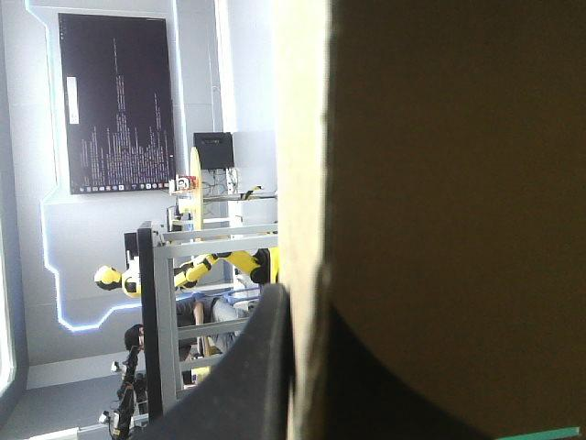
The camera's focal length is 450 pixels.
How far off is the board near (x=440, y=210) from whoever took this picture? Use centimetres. Roughly 8.4 cm
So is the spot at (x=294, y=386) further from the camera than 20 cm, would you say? No
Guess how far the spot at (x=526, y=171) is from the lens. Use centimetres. Roughly 8.3 cm
